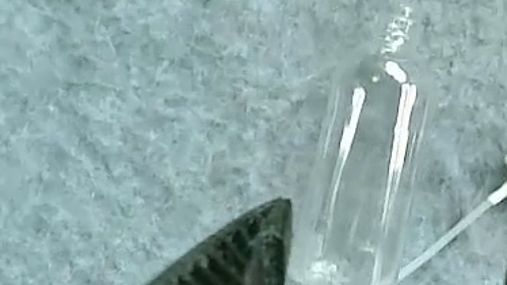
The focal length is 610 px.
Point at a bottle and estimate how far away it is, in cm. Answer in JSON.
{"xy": [349, 227], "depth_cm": 25.2}
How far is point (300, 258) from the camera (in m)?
0.248
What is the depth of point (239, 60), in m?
0.254
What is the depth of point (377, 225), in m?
0.253
